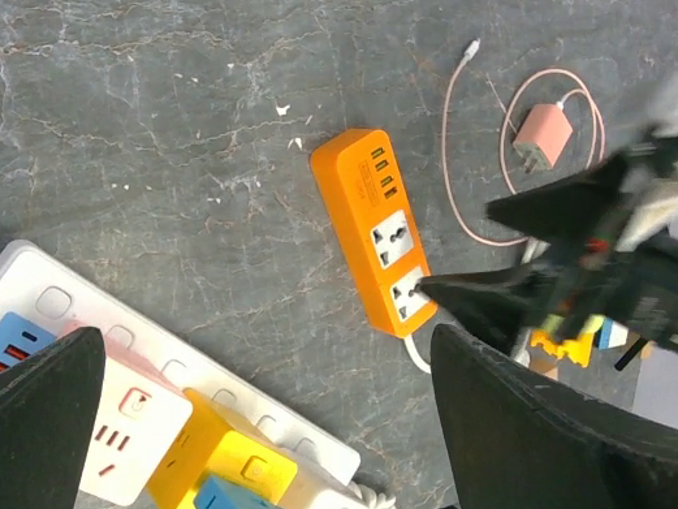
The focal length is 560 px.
In the picture, would the white power strip at pixel (31, 287) be moved right or left to get to the orange power strip at pixel (354, 163)? Answer: right
Which direction in the image, down or up, should the white power strip at pixel (31, 287) be moved toward the orange power strip at pixel (354, 163)? Answer: up
